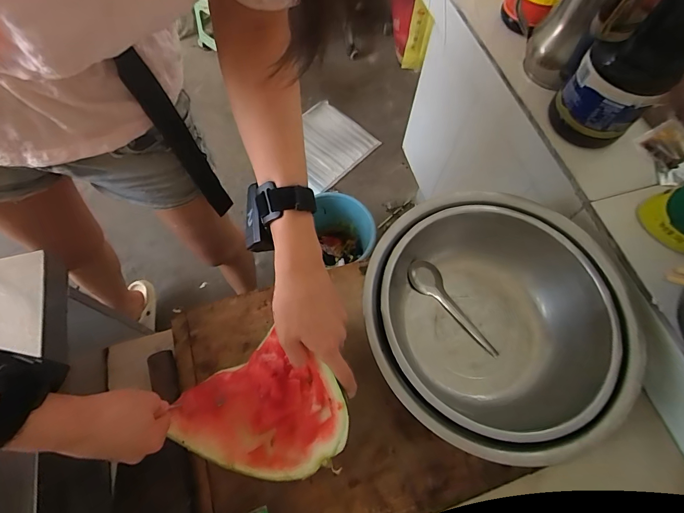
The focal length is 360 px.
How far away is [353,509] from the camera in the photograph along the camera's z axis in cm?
42.5

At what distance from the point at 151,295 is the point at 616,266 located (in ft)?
3.83

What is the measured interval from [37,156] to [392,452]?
518 mm

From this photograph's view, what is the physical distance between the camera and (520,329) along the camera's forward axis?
0.50 metres

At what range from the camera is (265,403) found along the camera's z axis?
1.465 ft

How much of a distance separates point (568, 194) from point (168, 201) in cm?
59.4

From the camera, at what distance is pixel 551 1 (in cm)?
56.6

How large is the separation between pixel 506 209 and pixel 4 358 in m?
0.56

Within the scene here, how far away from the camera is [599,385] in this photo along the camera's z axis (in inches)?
15.61

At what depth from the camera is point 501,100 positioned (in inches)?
25.20

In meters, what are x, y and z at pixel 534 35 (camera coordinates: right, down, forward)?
(0.311, -0.356, 0.577)

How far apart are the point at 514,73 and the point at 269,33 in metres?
0.52

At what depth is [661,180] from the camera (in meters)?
0.52

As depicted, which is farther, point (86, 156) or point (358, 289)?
point (358, 289)

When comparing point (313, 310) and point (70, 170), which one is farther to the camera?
point (70, 170)

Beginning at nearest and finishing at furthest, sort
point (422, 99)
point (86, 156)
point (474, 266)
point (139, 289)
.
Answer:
point (86, 156) < point (474, 266) < point (422, 99) < point (139, 289)

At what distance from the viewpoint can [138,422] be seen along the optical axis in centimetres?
32.6

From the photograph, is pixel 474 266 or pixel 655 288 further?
pixel 474 266

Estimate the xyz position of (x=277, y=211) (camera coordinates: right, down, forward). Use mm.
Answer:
(-59, -41, 327)

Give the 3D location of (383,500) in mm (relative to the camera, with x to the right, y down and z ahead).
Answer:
(49, 290, 425)

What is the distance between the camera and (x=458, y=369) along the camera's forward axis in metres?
0.49

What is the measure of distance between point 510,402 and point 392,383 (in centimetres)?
16.6

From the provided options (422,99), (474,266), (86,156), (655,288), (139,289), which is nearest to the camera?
(86,156)
